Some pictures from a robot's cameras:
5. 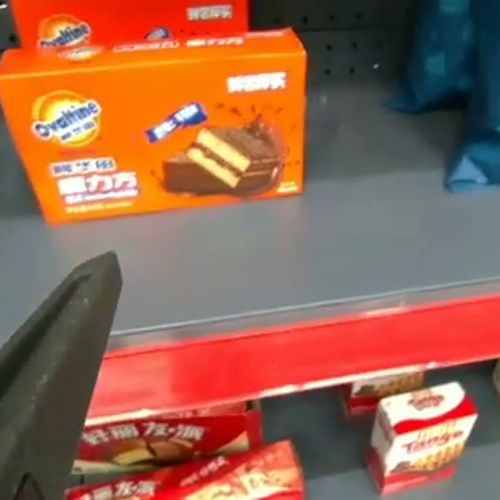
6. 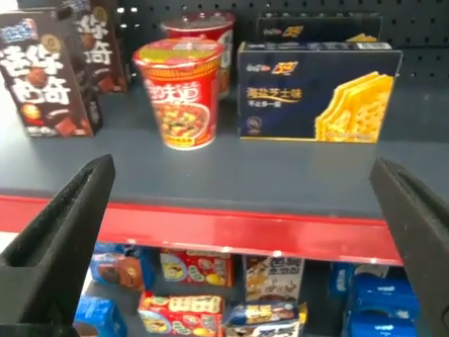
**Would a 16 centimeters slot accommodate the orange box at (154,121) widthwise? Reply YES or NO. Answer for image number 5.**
YES

